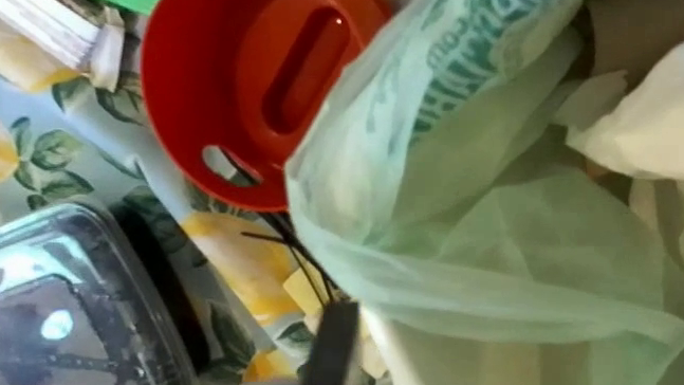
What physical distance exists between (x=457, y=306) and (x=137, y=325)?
0.31 meters

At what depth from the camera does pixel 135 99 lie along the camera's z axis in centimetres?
48.9

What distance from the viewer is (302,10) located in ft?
1.36

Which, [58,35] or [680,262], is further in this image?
[58,35]

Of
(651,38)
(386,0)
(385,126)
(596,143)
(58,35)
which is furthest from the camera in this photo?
(58,35)

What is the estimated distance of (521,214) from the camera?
22.4 centimetres

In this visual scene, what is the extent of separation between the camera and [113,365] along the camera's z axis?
1.561 feet

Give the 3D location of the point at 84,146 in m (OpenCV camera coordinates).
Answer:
(-0.162, -0.028, 0.519)

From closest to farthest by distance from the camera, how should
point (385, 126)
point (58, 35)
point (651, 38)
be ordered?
point (385, 126) < point (651, 38) < point (58, 35)

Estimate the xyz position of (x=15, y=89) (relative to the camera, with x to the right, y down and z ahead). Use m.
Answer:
(-0.207, -0.065, 0.529)

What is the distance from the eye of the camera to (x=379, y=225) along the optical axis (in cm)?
20.3

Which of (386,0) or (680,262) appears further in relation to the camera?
(386,0)

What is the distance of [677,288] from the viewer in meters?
0.26

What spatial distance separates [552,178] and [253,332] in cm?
29.7

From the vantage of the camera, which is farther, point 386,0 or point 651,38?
point 386,0

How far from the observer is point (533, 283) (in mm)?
203

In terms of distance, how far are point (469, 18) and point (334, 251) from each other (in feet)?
0.22

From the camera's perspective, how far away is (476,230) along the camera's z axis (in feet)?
0.70

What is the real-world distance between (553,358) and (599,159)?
0.07 meters

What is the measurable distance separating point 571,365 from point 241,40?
0.28 metres

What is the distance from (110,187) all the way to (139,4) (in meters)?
0.12

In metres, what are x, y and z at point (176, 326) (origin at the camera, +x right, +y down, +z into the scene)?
(-0.102, 0.084, 0.494)

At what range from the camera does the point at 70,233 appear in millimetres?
469
